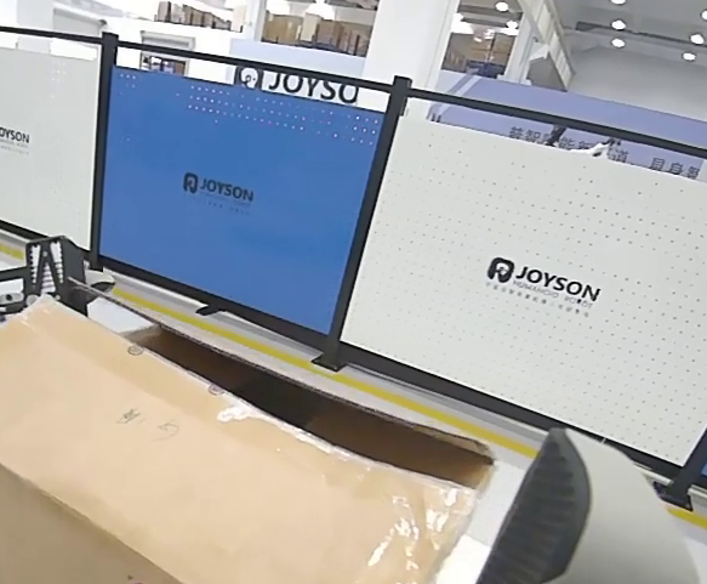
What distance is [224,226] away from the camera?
2.88 metres

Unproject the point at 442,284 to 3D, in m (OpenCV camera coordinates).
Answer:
(0.341, 0.005, 2.547)

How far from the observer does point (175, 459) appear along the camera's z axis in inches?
11.07

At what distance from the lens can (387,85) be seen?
8.348ft

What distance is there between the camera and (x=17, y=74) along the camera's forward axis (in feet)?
10.42

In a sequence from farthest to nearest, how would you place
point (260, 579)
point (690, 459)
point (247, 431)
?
point (690, 459)
point (247, 431)
point (260, 579)

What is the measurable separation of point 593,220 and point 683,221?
0.911 feet

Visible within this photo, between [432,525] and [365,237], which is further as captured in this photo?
[365,237]

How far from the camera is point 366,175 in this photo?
2591 mm

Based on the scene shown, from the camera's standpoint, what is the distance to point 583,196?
7.584 ft

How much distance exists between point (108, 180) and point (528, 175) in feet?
6.77

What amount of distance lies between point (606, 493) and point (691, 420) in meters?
2.51

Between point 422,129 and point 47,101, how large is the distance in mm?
2034

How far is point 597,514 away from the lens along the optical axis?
84mm

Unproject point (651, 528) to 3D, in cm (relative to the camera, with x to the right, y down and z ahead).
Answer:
(4.2, 3.4, 8.4)

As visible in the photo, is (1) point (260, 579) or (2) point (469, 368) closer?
(1) point (260, 579)

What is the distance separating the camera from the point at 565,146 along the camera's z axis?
2.43 metres
